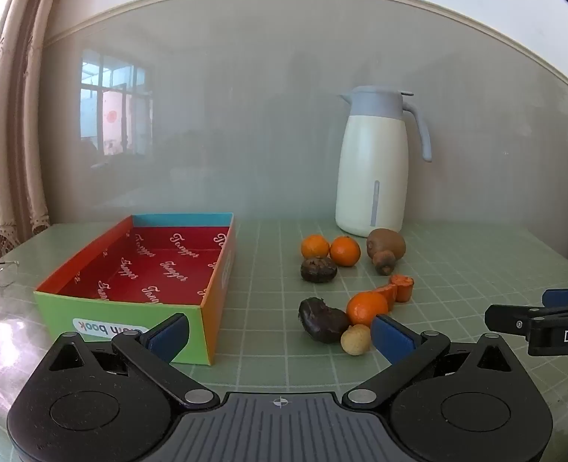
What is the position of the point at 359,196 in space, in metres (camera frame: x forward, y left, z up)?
(0.458, -0.127, 0.059)

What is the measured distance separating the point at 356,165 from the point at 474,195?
381mm

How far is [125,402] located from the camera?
0.159ft

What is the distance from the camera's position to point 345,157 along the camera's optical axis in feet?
1.532

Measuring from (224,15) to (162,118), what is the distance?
0.270m

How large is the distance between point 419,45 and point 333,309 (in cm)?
61.0

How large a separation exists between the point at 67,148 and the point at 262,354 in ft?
2.296

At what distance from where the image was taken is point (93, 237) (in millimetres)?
456

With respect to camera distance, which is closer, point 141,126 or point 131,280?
point 131,280

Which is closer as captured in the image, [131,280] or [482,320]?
[482,320]

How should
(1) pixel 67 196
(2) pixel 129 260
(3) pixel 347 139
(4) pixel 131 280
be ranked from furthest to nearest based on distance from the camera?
1. (1) pixel 67 196
2. (3) pixel 347 139
3. (2) pixel 129 260
4. (4) pixel 131 280

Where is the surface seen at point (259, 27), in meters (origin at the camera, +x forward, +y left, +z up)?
(0.471, 0.049, 0.431)

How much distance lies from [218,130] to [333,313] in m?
0.454

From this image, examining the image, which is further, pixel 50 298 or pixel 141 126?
pixel 141 126

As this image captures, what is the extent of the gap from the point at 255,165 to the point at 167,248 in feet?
0.847

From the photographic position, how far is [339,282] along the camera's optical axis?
331 millimetres

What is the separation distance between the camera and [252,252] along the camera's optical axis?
40.8 centimetres

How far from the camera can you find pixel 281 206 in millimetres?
589

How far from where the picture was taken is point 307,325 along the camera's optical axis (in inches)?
8.64

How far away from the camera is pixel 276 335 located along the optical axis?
0.776 ft

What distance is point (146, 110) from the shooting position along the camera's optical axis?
0.520 m

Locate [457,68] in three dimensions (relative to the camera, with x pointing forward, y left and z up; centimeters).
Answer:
(48.4, -41.3, 39.6)

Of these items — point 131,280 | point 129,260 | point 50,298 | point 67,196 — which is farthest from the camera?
point 67,196
